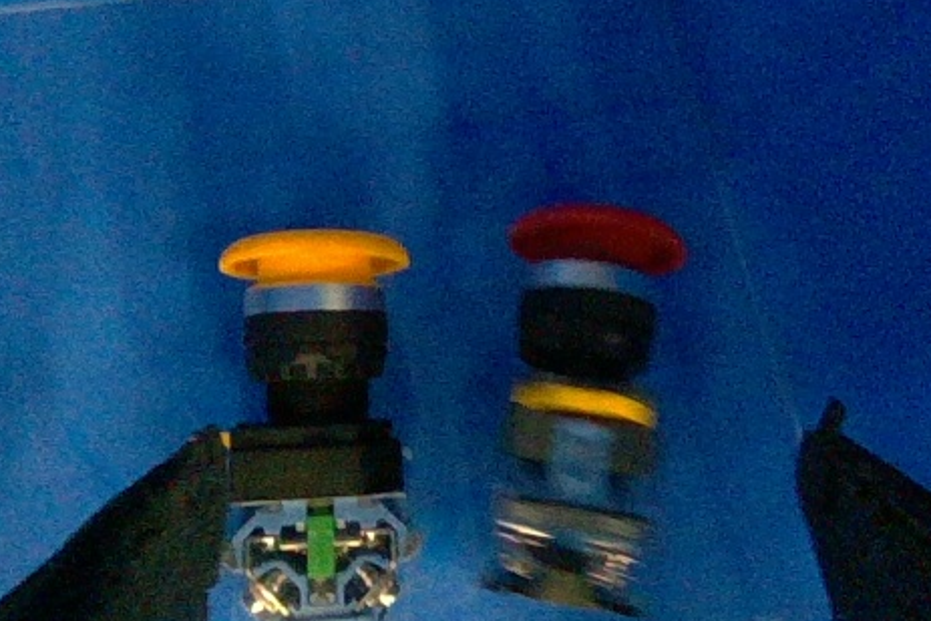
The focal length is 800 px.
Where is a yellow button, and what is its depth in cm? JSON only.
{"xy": [312, 258], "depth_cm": 16.4}
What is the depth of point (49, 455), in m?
0.176
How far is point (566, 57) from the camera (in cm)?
22.0
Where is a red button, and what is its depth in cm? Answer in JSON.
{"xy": [596, 242], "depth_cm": 17.4}
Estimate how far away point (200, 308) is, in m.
0.187
